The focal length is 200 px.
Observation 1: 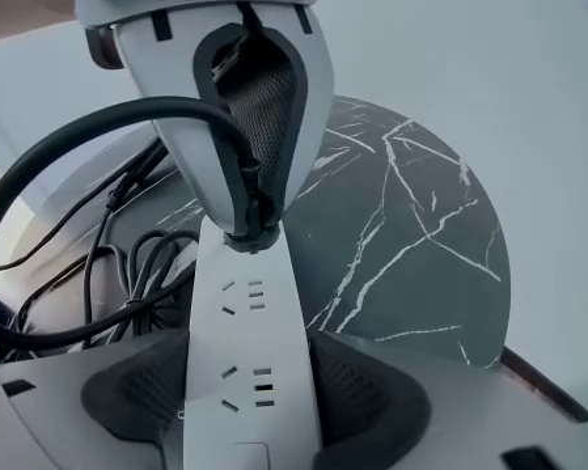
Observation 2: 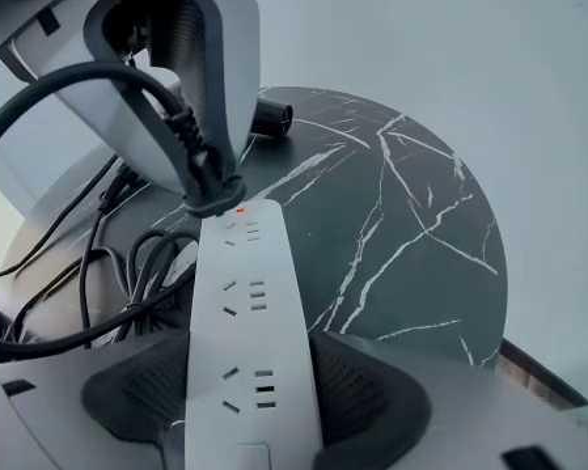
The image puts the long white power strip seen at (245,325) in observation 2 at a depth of 0.087 m.
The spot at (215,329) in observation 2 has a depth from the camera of 0.084 m.
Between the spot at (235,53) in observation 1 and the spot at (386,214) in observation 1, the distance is 0.165 m.
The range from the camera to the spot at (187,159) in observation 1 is 0.067 m.
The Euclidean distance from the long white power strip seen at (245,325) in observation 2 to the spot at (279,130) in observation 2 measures 0.240 m.
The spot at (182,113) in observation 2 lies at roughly 0.059 m from the camera.
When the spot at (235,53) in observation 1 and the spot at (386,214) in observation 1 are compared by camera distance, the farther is the spot at (386,214) in observation 1.
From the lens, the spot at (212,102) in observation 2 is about 0.060 m away.
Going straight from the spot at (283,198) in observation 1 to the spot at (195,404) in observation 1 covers 0.103 m.
